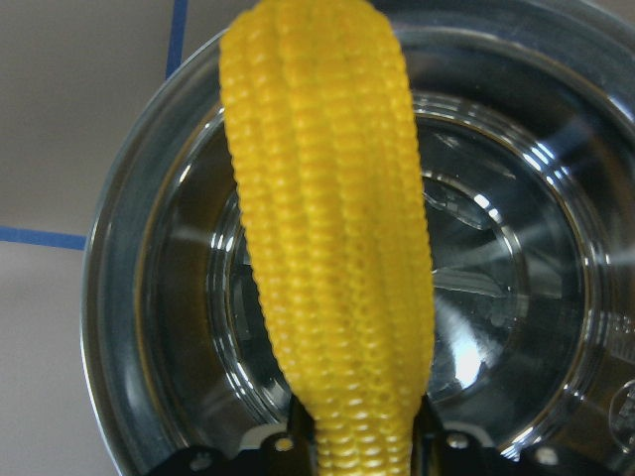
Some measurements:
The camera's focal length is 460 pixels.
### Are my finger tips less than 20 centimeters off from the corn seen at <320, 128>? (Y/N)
Y

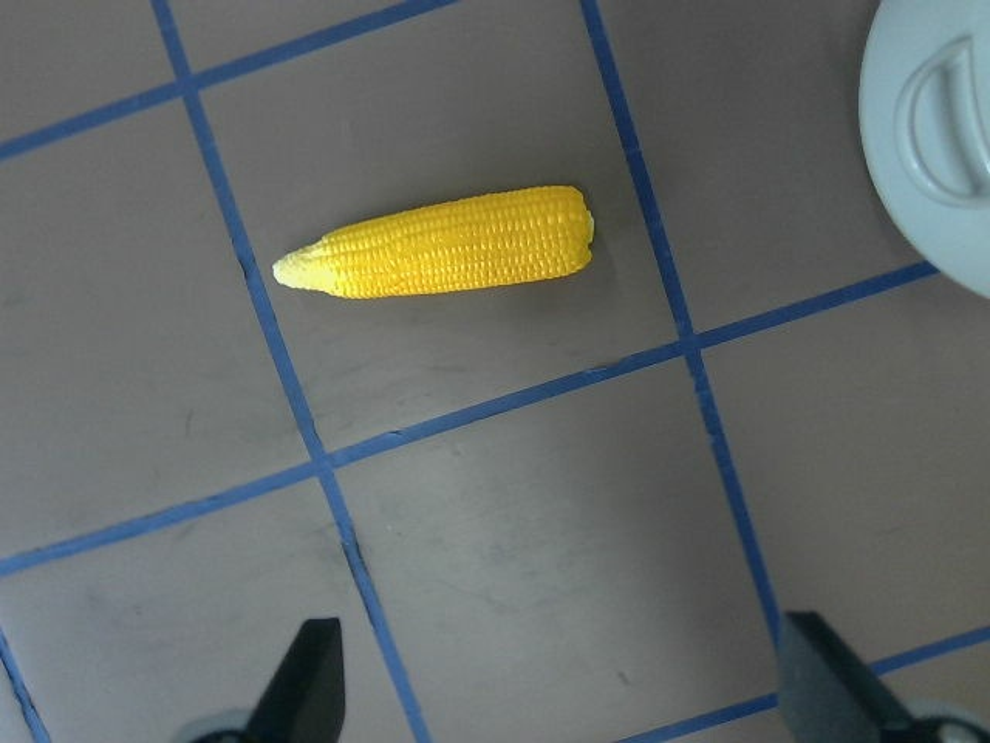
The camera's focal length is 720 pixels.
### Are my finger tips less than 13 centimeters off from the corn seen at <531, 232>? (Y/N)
N

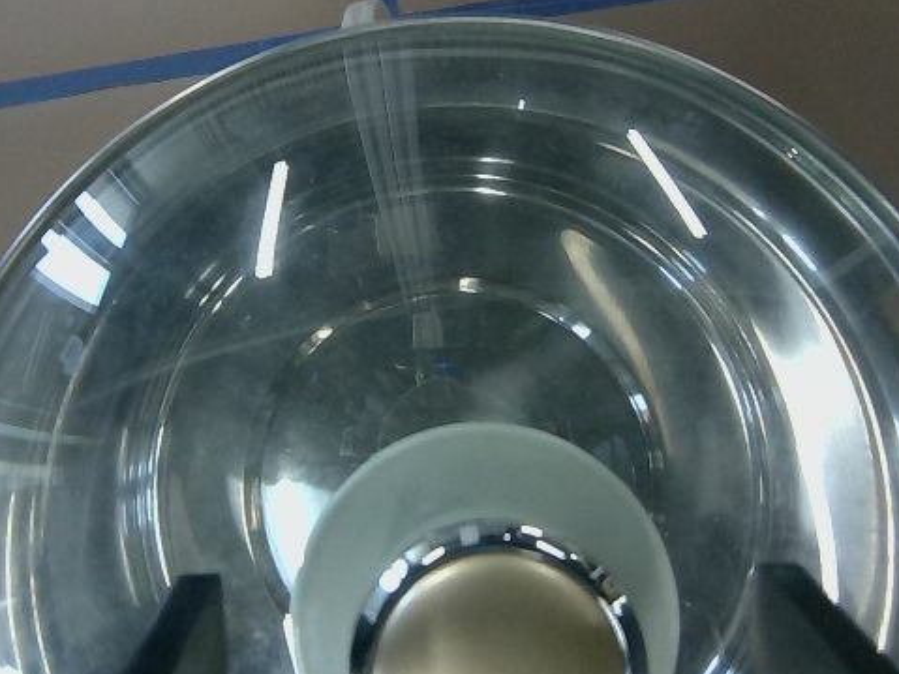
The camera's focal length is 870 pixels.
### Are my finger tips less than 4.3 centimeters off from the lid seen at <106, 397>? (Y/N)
N

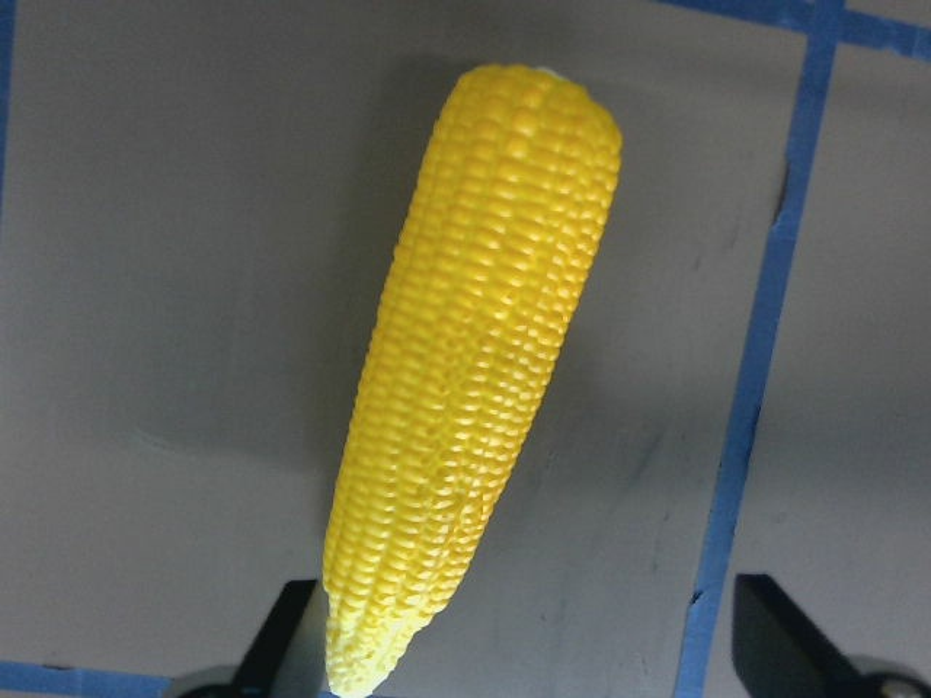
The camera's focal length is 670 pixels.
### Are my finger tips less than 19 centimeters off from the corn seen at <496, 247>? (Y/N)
Y

